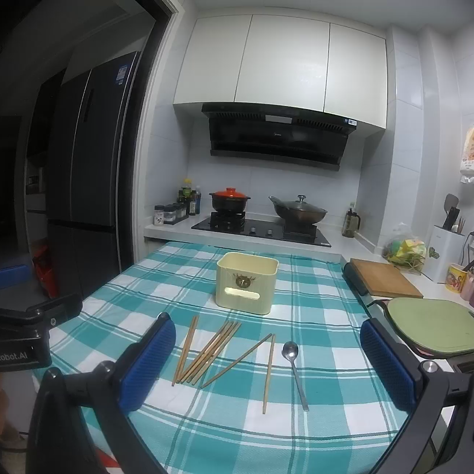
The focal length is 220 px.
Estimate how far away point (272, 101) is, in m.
1.012
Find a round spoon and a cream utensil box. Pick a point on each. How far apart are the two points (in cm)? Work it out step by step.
Round spoon: pixel (289, 351), depth ≈ 45.3 cm
Cream utensil box: pixel (245, 279), depth ≈ 57.1 cm
Difference across the image ≈ 18.0 cm
Depth difference = 57.1 − 45.3 = 11.8 cm
Distance = √(difference across the image² + depth difference²) = √(18.0² + 11.8²) = 21.5 cm
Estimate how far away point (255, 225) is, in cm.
137.7
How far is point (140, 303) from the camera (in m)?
0.546
